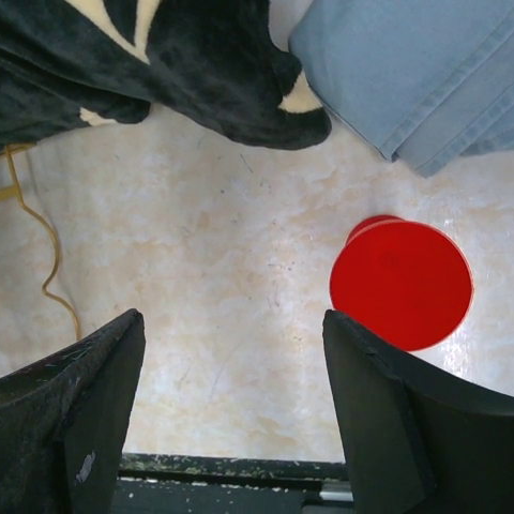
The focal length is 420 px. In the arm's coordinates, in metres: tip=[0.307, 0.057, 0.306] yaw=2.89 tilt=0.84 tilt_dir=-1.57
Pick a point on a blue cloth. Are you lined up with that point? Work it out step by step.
Blue cloth: at (438, 75)
Going straight down, the gripper lands at: (316, 261)
Error right in the image ≈ 0.103 m
Error up in the image ≈ 0.161 m
Image right, in the arm's axes = (cos(yaw), sin(yaw)) = (cos(2.89), sin(2.89)) = (-0.969, 0.249)
Image up, in the arm's axes = (-sin(yaw), cos(yaw)) = (-0.249, -0.969)
Move = error right * image right + error up * image up = 0.103 * (-0.969, 0.249) + 0.161 * (-0.249, -0.969) = (-0.140, -0.130) m
New position = tip + move = (0.307, 0.057) + (-0.140, -0.130) = (0.167, -0.073) m
Distance to move = sqrt((-0.140)^2 + (-0.130)^2) = 0.191 m
Lined up (within 0.02 m)? 0.191 >= 0.02, so no
